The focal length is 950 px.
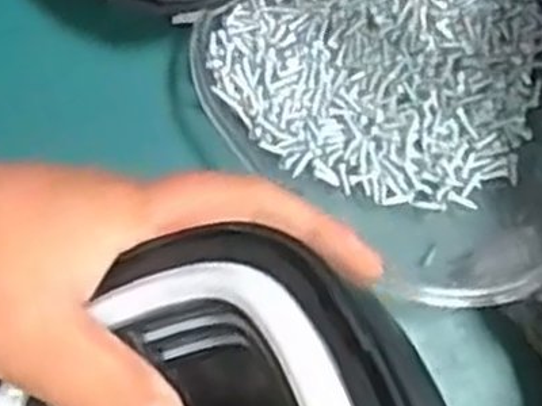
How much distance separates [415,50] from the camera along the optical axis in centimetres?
38.2

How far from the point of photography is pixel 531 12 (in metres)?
0.39

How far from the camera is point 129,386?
268mm

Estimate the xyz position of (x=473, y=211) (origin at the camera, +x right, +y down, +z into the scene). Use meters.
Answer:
(0.071, 0.002, 0.377)

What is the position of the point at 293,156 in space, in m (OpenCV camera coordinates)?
(0.007, -0.018, 0.367)

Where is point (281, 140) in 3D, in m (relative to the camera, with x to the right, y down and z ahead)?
(0.003, -0.024, 0.367)

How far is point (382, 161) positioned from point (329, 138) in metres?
0.02

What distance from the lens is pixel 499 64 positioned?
38.6 centimetres

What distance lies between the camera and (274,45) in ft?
1.22

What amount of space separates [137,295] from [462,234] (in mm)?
151

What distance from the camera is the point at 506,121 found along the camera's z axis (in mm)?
384

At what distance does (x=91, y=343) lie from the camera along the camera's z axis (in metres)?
0.26

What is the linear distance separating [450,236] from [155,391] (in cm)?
14.9

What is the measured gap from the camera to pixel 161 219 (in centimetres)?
28.3

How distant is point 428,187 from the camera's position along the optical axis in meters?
0.37
